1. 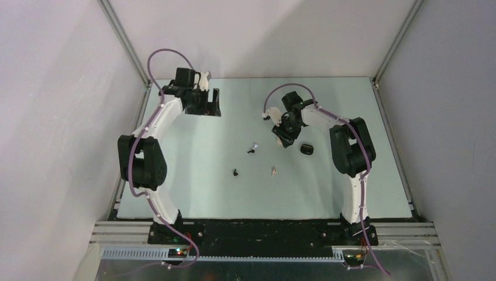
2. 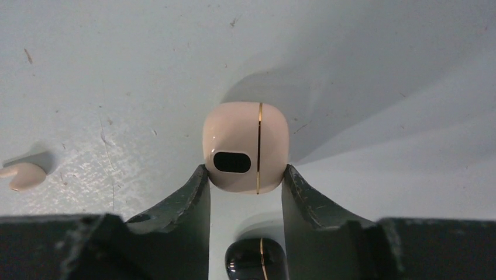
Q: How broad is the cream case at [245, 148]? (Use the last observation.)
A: around 1.8 inches
